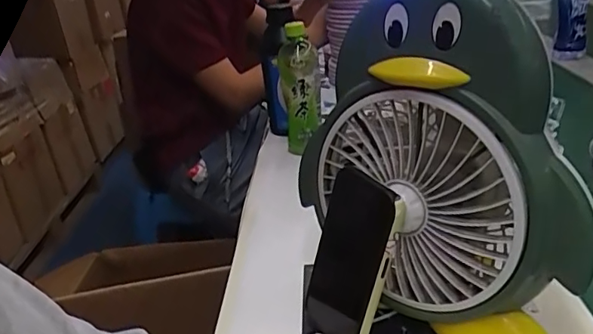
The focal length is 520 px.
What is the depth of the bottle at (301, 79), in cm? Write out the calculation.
Edge pixels: (288, 22), (301, 155)
Real size ~ 21.2 cm
Size in the image = sqrt((301 - 288)**2 + (155 - 22)**2) = 134 px
Distance from the camera = focal length * real size / size in the image = 520 * 21.2 / 134 = 82.3 cm
